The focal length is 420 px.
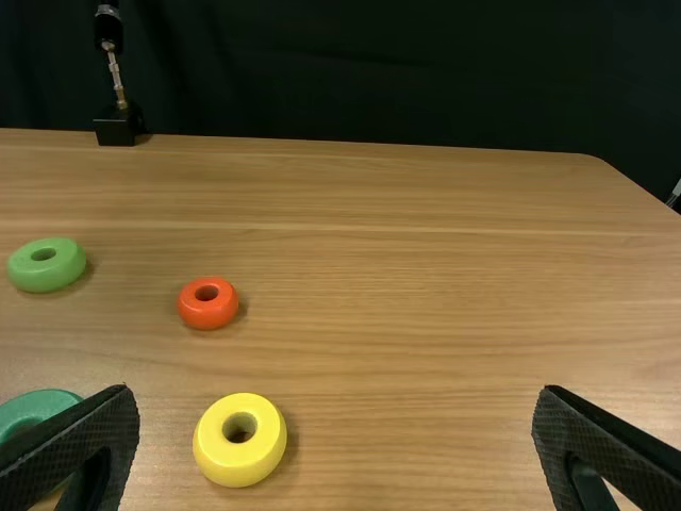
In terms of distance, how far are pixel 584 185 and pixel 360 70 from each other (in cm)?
37.2

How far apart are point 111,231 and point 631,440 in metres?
0.415

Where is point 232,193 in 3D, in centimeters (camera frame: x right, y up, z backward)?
(-11.3, 7.2, -46.2)

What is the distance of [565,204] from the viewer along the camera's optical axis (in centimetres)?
49.8

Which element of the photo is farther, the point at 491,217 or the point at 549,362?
the point at 491,217

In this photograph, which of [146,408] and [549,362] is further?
[549,362]

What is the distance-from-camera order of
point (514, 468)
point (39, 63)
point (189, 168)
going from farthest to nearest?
point (39, 63), point (189, 168), point (514, 468)

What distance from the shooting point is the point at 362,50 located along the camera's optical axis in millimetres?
640

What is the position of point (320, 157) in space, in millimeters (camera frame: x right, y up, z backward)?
(-18, 136, -559)

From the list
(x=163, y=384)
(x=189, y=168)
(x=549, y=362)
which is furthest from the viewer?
(x=189, y=168)

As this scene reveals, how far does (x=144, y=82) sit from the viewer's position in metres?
0.672

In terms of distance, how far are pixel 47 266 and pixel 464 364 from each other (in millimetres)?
317

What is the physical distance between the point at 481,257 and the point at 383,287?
114 mm

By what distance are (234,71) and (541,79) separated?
493 mm

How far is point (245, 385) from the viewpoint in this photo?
0.860ft

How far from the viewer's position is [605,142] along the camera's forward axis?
71.3cm

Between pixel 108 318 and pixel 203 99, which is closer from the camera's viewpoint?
pixel 108 318

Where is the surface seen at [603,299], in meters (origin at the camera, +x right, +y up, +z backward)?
(0.235, -0.037, -0.357)

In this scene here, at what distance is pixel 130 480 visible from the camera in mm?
211

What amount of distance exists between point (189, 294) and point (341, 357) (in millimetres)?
117

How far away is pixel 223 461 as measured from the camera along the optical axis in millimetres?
202

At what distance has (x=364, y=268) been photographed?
0.368 meters

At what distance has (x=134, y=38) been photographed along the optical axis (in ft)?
2.083
